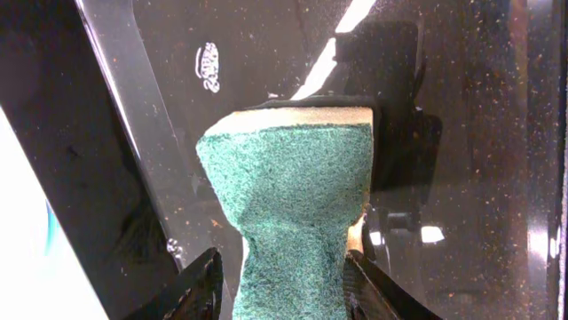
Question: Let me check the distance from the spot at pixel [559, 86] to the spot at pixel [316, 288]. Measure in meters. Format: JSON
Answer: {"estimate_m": 0.102}

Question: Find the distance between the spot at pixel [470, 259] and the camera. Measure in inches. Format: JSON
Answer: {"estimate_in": 4.5}

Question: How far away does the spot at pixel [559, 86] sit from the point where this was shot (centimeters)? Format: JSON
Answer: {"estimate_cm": 8.9}

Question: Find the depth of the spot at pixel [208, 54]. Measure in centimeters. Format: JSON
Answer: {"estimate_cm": 11.8}

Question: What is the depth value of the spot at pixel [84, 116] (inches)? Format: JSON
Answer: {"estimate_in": 5.1}

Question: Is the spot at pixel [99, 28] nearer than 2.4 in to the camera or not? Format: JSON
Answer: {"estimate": false}

